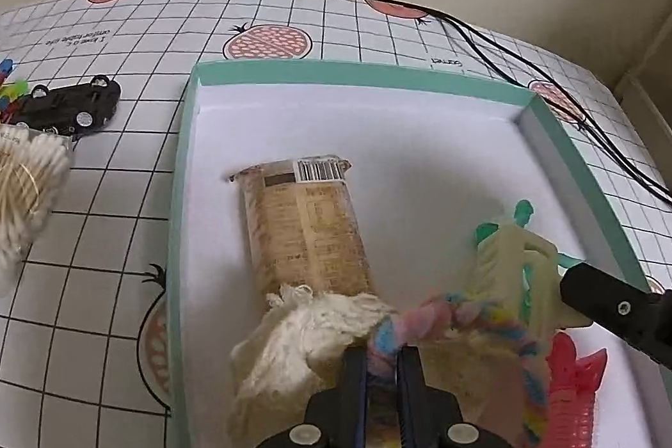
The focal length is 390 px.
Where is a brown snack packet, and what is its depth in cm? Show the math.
Pixel: (306, 229)
Opposite edges: (247, 241), (356, 220)
Span in pixels = sqrt((356 - 247)^2 + (241 - 220)^2) = 111 px
Real span: about 4.5 cm
Distance from the camera = focal length * real span / span in pixels = 390 * 4.5 / 111 = 15.8 cm
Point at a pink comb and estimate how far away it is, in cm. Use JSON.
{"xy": [571, 395], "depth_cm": 14.1}
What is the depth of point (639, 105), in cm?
41.5
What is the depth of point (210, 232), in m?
0.162
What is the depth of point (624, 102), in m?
0.449
